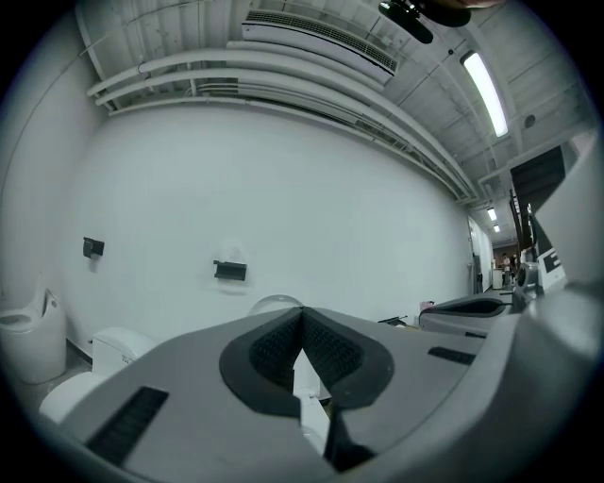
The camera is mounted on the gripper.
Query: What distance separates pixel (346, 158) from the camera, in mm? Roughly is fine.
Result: Measured from the camera, pixel (346, 158) is 1187 mm away.
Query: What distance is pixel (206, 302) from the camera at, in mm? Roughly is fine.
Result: The camera sees pixel (206, 302) at a depth of 684 mm.
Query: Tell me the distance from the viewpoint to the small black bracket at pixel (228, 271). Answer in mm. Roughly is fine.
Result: The estimated depth of the small black bracket at pixel (228, 271) from the camera is 735 mm.
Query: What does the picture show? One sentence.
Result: A fisheye view past a grey and black gripper shows a white-walled room with pipes along the top of the wall, two small black fixtures on the wall, and white objects below.
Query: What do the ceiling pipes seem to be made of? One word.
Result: Metal
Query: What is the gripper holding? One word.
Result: Nothing
